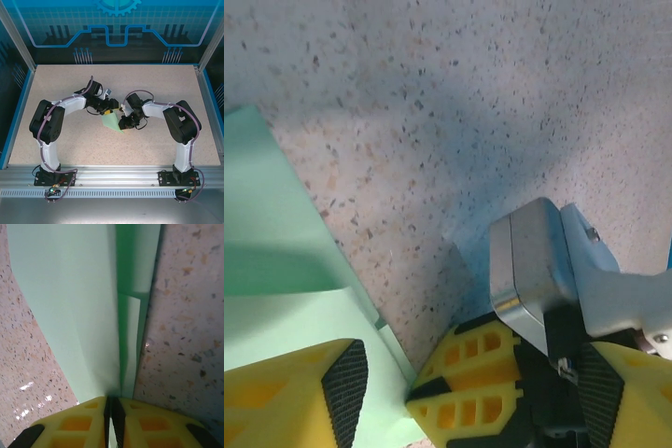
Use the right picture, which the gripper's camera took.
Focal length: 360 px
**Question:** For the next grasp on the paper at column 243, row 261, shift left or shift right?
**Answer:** Left

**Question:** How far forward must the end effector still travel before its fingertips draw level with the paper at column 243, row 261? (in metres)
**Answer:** 0.025 m

